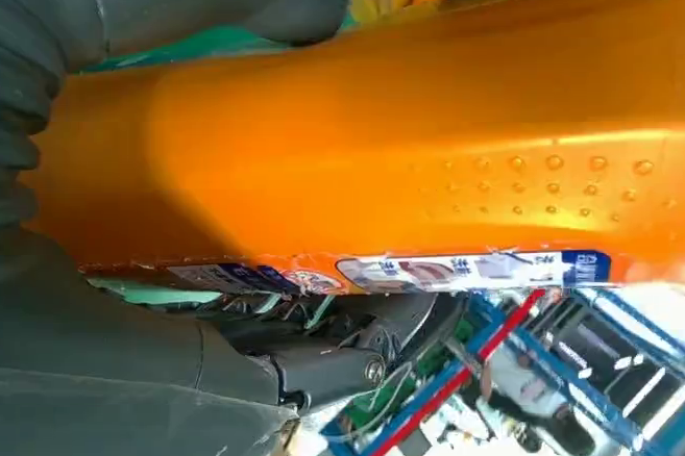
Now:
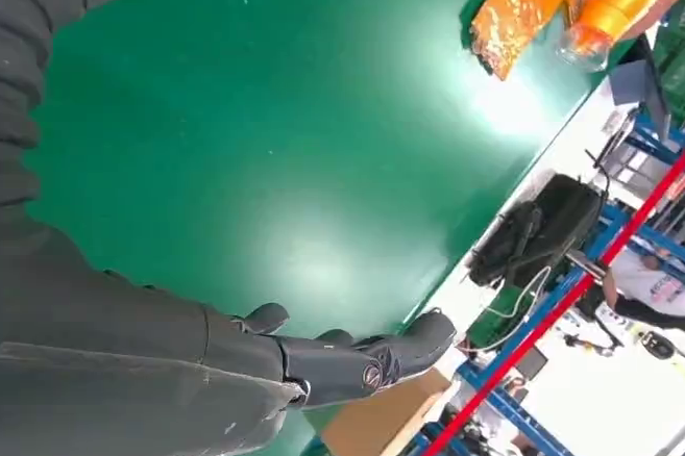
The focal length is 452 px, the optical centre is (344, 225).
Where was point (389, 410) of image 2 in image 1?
out of view
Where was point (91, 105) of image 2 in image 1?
out of view
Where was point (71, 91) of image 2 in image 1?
out of view
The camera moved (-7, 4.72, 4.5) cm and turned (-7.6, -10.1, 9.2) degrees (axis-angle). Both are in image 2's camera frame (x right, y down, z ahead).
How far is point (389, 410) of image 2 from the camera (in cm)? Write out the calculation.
Same point in image 1: out of view, so can't triangulate
Estimated depth ≈ 83.5 cm
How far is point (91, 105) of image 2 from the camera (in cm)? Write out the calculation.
Same point in image 1: out of view, so can't triangulate
Estimated depth ≈ 22.3 cm
